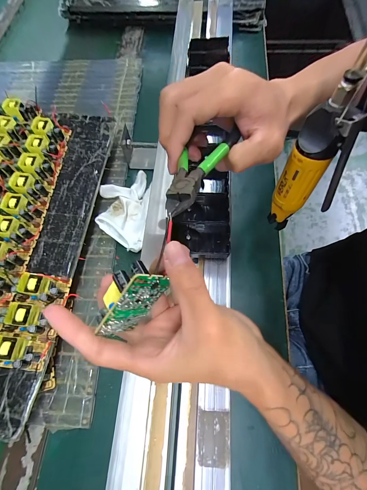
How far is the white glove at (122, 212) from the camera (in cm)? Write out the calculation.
Edges: (140, 170), (128, 250)
True size: about 12.7 cm
Apparent size = sqrt((140 - 128)^2 + (250 - 170)^2) = 81 px
Focal length: about 230 px
Distance from the camera = focal length * true size / apparent size = 230 * 12.7 / 81 = 36.1 cm
